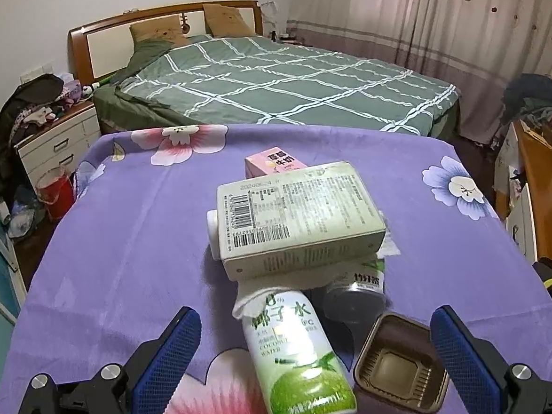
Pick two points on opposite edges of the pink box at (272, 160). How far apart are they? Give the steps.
True size: about 5.9 cm
Endpoints: (245, 165), (293, 157)
Size in pixels = sqrt((293 - 245)^2 + (165 - 157)^2) = 49 px
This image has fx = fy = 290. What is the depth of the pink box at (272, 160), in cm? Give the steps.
Distance from the camera = focal length * true size / size in pixels = 290 * 5.9 / 49 = 34.9 cm
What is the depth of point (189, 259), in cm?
26.3
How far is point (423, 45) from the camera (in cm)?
226.8
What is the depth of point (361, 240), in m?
0.201
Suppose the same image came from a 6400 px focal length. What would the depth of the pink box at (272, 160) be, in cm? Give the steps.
Distance from the camera = focal length * true size / size in pixels = 6400 * 5.9 / 49 = 770.6 cm
